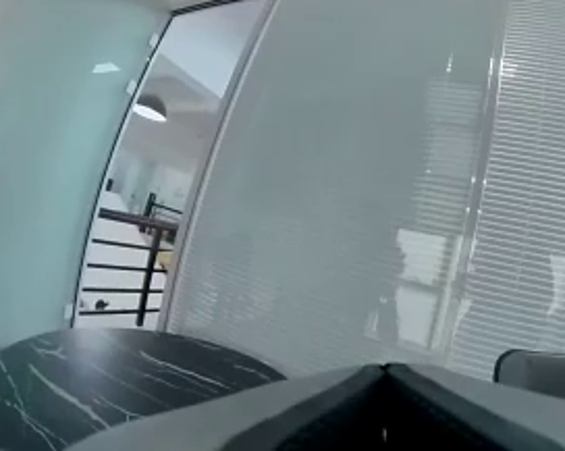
Does the spot at (302, 21) sit beyond the 73 cm mark from the camera? Answer yes or no.
yes
Work out which of the spot at (233, 256) and the spot at (187, 65) is closer to the camera.
the spot at (233, 256)
I'm wondering how far the spot at (555, 389) is from the spot at (302, 21).
about 161 cm
which one is more distant the spot at (555, 389) or the spot at (239, 198)
the spot at (239, 198)
How far back from the lens is the spot at (200, 283)?
about 134 cm
If I'm looking through this camera, how far away is the spot at (158, 302)?
about 291 cm
